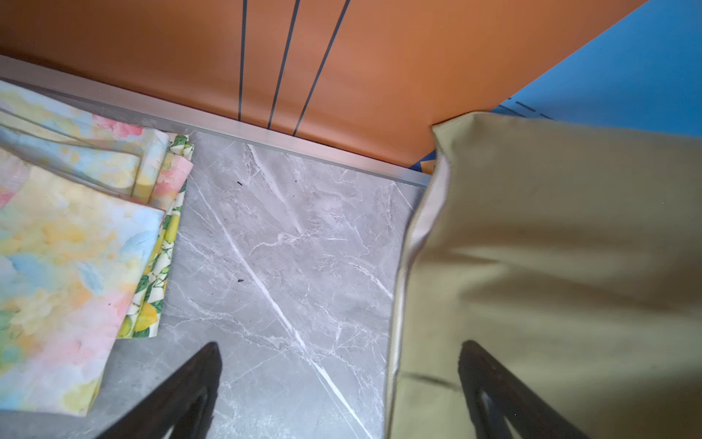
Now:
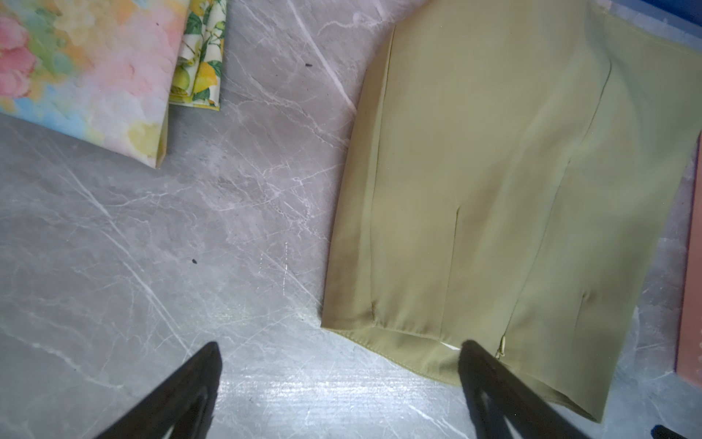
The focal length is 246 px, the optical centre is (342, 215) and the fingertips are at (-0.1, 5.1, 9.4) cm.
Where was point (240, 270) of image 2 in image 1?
out of view
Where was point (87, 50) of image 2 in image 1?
[39, 336]
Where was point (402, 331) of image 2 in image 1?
out of view
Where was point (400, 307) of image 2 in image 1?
out of view
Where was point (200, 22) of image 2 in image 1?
[147, 277]
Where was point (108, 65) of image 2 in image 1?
[56, 346]
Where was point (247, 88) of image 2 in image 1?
[185, 309]
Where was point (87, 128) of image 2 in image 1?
[22, 403]
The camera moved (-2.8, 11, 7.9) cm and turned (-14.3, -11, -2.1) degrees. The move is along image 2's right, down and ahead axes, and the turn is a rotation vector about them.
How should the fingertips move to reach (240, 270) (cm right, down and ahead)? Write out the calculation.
Match in image 1: out of view, so can't triangulate
Depth: about 19.5 cm
Right of the camera: about -8.1 cm
Down from the camera: about 4.1 cm
From the fingertips = (right, down, depth) - fingertips = (-8.1, 4.1, 19.5) - (-0.1, 5.1, 9.4) = (-8.0, -1.0, 10.1) cm
Would closing now pinch that exact spot? no
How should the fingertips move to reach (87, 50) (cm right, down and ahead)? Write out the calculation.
Match in image 1: (39, 336)
Lens distortion: small, but non-square pixels can throw off triangulation
Depth: about 13.9 cm
Right of the camera: about -14.4 cm
Down from the camera: about -8.8 cm
From the fingertips = (right, down, depth) - fingertips = (-14.4, -8.8, 13.9) - (-0.1, 5.1, 9.4) = (-14.3, -13.9, 4.5) cm
Would closing now pinch that exact spot? no
